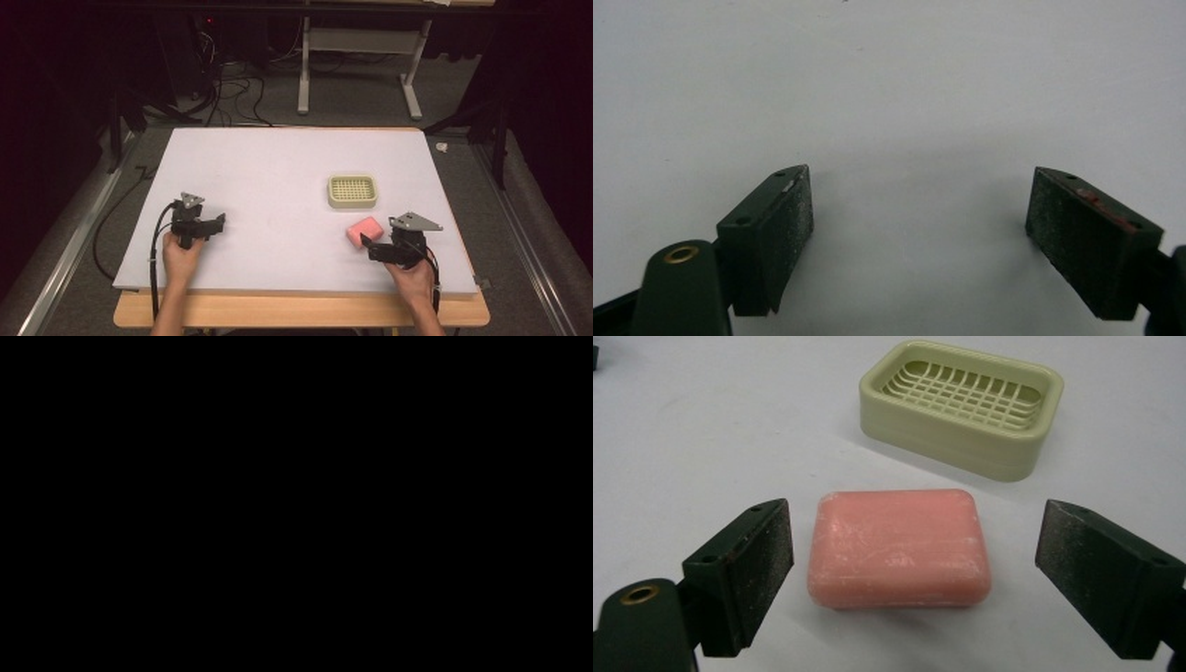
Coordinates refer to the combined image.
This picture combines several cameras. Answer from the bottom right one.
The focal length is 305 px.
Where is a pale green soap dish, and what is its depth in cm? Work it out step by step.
Position in the image: (959, 403)
Opposite edges: (866, 372), (1046, 433)
Size in pixels = √((1046 − 866)² + (433 − 372)²) = 190 px
True size ≈ 12.1 cm
Distance = focal length × true size ÷ size in pixels = 305 × 12.1 ÷ 190 = 19.4 cm
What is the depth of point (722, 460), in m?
0.205
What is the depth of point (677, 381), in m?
0.268
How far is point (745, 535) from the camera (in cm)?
7.2
